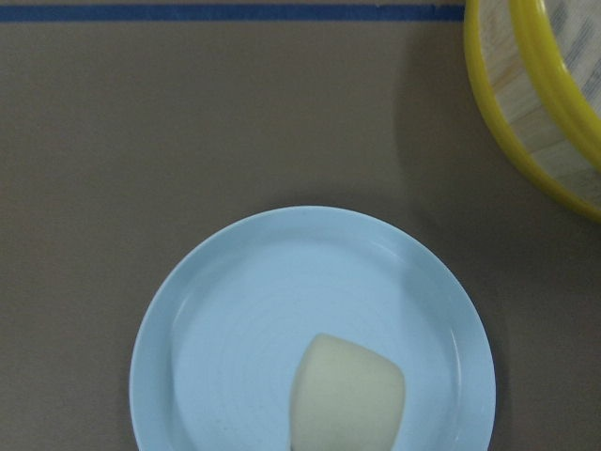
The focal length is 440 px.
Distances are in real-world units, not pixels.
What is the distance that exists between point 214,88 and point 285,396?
174mm

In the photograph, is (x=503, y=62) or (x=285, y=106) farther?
(x=285, y=106)

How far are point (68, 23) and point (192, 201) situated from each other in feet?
0.412

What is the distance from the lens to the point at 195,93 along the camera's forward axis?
24.6 cm

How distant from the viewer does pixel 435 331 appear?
23.2cm

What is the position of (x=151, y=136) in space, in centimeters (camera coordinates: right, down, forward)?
(-8.4, -5.1, 24.5)

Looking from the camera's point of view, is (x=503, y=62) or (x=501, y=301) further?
(x=501, y=301)

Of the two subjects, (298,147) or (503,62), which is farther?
(298,147)

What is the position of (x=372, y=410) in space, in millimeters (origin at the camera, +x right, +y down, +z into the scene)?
(38, 96, 230)

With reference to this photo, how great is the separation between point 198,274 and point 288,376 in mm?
73

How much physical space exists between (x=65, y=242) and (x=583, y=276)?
0.943ft

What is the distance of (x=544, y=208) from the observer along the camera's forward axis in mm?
241

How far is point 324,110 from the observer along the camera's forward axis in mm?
245

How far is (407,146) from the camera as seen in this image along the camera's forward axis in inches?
9.59

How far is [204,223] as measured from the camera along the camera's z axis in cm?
24.3

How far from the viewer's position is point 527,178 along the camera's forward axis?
24.0cm

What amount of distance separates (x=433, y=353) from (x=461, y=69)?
158 mm

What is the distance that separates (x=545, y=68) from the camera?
183 millimetres

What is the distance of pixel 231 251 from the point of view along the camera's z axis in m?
0.233

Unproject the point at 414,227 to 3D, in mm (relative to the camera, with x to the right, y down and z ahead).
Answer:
(63, 0, 242)

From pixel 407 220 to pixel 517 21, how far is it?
10.7 cm
